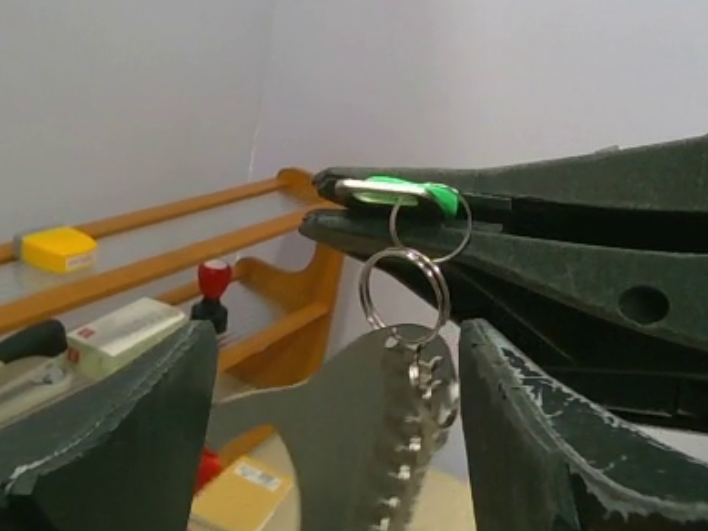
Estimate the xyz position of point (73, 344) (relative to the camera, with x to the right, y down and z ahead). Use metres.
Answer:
(-0.253, 0.071, 0.652)

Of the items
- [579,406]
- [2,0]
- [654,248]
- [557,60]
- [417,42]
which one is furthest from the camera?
[417,42]

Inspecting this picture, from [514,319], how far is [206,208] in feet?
1.936

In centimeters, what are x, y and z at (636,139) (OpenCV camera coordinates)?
(29.5, -13.2, 72.2)

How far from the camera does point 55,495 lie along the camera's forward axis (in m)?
0.073

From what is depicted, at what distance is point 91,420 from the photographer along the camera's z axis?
0.092 meters

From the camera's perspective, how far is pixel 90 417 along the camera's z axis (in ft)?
0.304

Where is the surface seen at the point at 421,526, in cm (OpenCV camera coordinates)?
(7.4, 28.2, 78.6)

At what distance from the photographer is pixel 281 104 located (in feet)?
3.039

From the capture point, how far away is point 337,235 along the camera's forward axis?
0.170 m

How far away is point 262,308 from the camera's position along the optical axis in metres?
0.892

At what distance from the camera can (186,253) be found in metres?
0.609

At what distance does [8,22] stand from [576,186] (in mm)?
596

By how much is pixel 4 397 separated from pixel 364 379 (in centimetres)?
53.0

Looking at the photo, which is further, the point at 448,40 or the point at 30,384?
the point at 448,40

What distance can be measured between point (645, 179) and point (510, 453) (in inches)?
3.09

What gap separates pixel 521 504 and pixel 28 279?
50.1 cm

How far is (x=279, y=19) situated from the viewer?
35.38 inches

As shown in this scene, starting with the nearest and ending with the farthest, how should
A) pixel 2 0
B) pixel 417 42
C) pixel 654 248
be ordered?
pixel 654 248 < pixel 2 0 < pixel 417 42

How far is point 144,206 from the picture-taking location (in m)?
0.827

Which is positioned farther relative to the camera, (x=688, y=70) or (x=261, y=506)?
(x=261, y=506)

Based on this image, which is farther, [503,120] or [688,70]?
[503,120]

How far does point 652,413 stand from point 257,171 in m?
0.843
